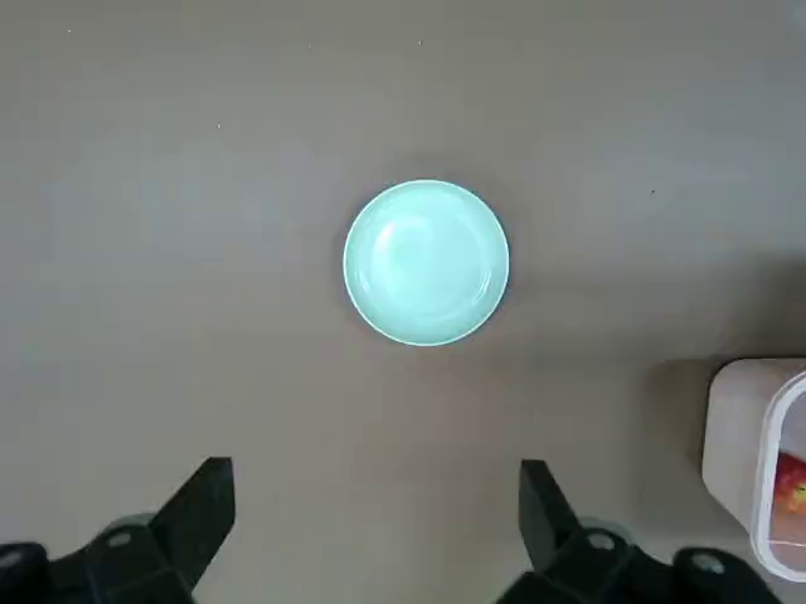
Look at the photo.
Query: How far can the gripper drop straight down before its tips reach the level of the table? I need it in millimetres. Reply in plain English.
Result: I'd estimate 466 mm.
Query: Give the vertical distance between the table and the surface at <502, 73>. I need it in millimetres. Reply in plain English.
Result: Its height is 0 mm.
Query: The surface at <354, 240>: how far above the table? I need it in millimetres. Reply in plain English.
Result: Its height is 18 mm.
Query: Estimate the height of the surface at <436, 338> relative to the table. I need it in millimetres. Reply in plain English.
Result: Its height is 19 mm.
